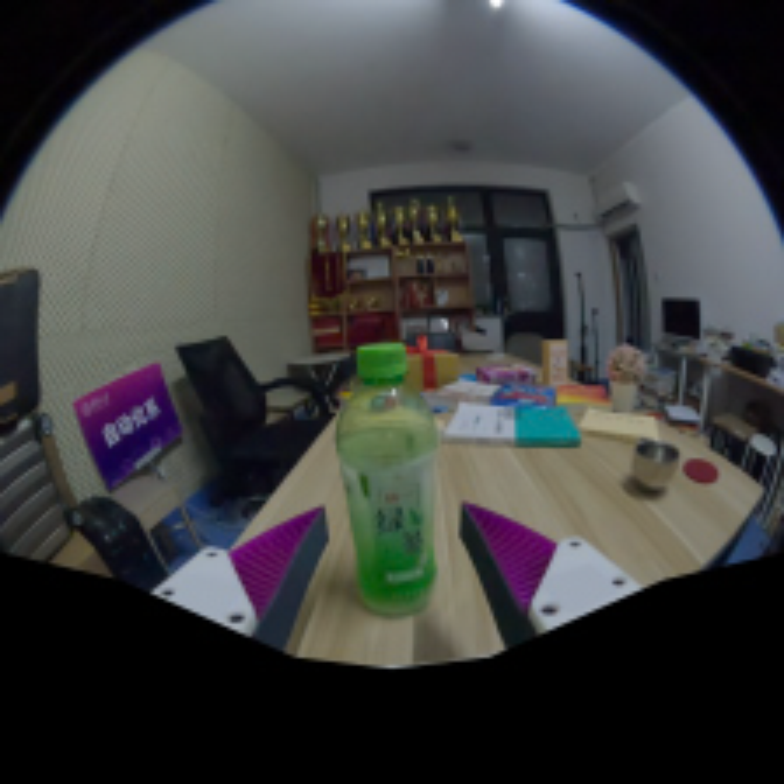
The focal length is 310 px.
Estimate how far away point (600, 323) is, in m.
3.317
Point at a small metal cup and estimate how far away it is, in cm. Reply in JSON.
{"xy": [645, 470], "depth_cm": 28.1}
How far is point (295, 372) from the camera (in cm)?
287.0
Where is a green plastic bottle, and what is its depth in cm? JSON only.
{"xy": [386, 435], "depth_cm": 16.3}
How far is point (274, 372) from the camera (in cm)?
250.6
